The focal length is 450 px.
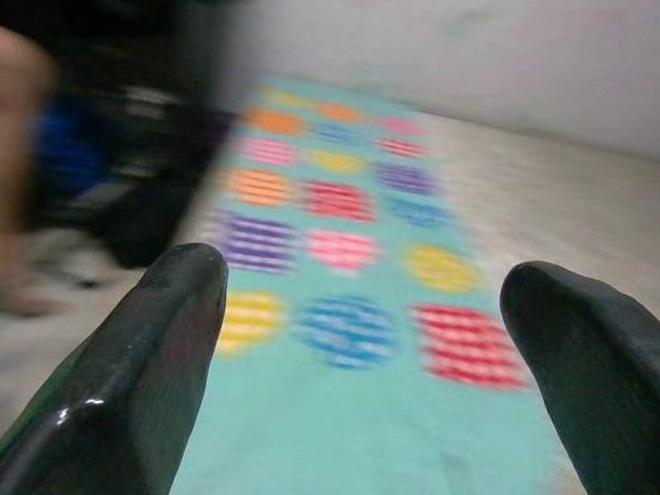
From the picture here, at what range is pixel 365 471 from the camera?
449 millimetres

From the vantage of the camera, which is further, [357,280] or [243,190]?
[243,190]

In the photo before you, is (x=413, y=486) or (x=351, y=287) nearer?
(x=413, y=486)

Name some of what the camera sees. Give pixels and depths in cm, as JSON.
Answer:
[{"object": "cloth", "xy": [348, 325], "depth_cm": 61.0}]

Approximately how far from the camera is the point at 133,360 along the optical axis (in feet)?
0.200

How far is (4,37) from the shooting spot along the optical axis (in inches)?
33.79

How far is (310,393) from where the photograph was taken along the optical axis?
0.509m

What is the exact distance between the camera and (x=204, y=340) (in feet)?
0.289

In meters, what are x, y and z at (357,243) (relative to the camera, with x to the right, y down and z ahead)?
(0.050, -0.008, 0.776)

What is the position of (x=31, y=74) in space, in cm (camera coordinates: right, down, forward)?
(-58.3, -33.7, 88.2)

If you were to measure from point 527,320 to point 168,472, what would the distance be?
0.245ft

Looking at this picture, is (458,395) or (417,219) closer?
(458,395)

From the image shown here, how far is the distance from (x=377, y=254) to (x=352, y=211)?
0.131 meters

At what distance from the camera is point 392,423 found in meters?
0.501

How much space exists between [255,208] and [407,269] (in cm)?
28.7

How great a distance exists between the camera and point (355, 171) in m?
0.997

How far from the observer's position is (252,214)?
2.543 feet

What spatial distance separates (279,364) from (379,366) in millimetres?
128
